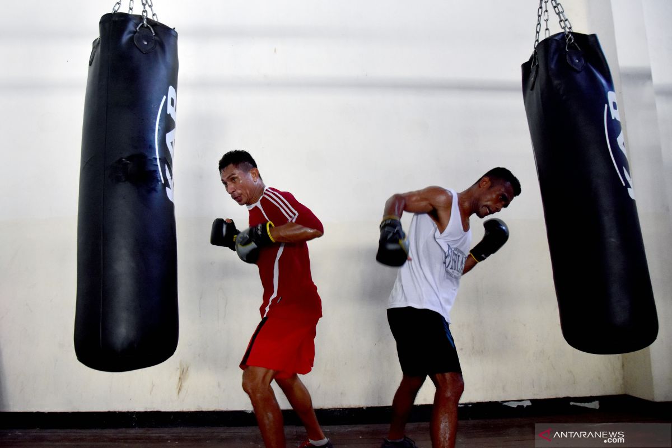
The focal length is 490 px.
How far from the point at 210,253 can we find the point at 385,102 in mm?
1358

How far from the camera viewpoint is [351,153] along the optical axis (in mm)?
2850

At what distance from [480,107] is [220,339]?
2.05m

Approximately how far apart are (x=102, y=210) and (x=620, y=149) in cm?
172

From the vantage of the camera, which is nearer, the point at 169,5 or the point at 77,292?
the point at 77,292

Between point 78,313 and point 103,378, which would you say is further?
point 103,378

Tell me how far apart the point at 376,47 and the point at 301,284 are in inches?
66.3

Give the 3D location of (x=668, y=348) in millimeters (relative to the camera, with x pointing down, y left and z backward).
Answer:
(685, -1831, -2678)

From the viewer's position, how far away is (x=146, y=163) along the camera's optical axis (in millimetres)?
1524

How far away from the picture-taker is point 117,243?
56.5 inches

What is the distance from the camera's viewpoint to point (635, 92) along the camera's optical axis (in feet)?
9.39

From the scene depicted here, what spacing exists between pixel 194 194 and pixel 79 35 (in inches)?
46.4

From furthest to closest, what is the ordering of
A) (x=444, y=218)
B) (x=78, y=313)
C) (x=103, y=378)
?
(x=103, y=378) > (x=444, y=218) > (x=78, y=313)

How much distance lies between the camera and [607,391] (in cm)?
281

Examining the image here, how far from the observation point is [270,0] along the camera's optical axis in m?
2.96

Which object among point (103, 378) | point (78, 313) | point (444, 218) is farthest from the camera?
point (103, 378)

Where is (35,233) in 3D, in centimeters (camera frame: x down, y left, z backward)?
(5, 167, -271)

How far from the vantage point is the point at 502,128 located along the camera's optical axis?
2.97 metres

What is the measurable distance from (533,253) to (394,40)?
5.04 feet

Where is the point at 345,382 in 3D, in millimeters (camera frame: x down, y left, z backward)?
(870, -51, -2676)

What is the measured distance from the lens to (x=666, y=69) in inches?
113

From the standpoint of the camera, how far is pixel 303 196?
280cm
